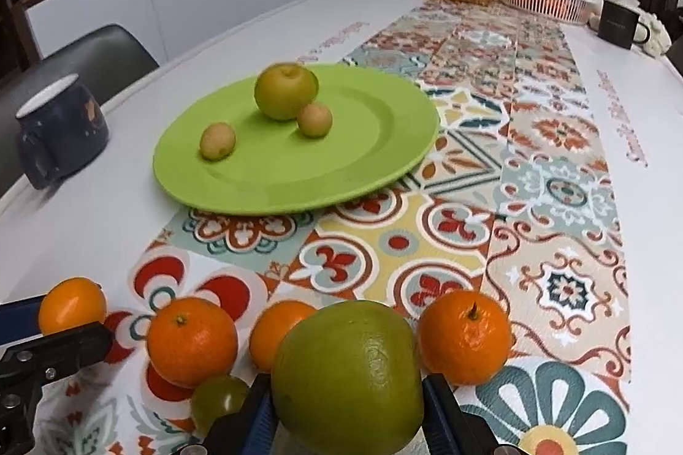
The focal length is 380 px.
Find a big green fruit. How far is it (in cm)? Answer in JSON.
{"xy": [345, 372], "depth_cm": 9.3}
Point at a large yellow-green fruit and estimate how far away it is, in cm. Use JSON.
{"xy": [284, 87], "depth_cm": 25.5}
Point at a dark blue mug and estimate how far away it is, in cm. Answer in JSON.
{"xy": [62, 134], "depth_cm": 25.8}
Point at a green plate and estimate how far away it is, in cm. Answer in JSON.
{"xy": [277, 169], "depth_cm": 24.8}
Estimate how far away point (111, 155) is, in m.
0.30
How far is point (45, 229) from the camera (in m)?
0.25
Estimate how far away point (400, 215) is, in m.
0.22
